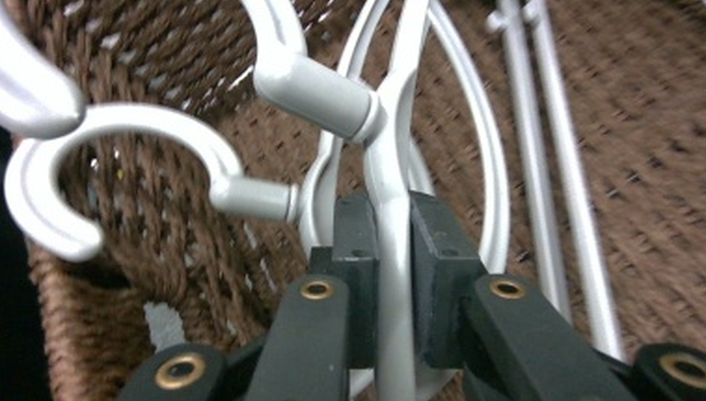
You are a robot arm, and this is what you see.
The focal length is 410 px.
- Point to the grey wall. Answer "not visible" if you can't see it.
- not visible
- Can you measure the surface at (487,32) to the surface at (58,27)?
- about 207 millimetres
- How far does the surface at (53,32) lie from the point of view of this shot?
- about 168 millimetres
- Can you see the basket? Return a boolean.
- true
